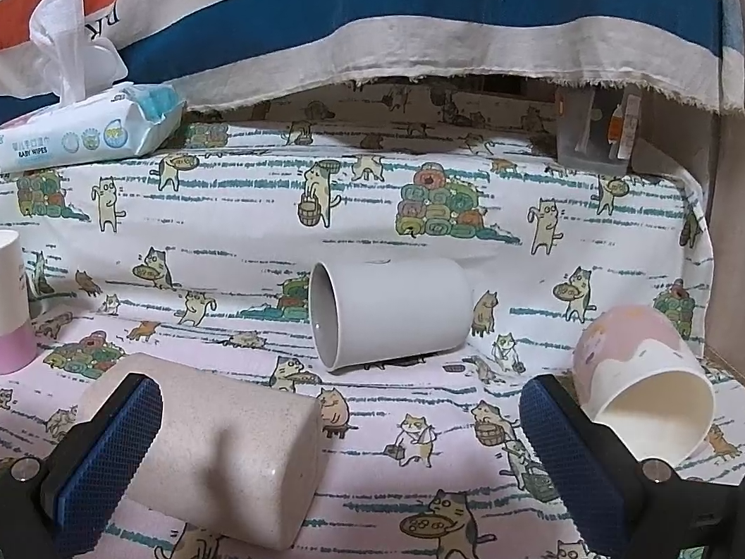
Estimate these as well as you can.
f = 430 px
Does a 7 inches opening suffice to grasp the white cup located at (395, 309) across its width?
yes
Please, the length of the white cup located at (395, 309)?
Based on the photo, the length of the white cup located at (395, 309) is estimated at 5.1 inches.
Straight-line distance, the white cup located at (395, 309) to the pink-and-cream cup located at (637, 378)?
The white cup located at (395, 309) and the pink-and-cream cup located at (637, 378) are 6.5 inches apart.
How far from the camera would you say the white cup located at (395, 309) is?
The camera is separated from the white cup located at (395, 309) by 11.6 inches.
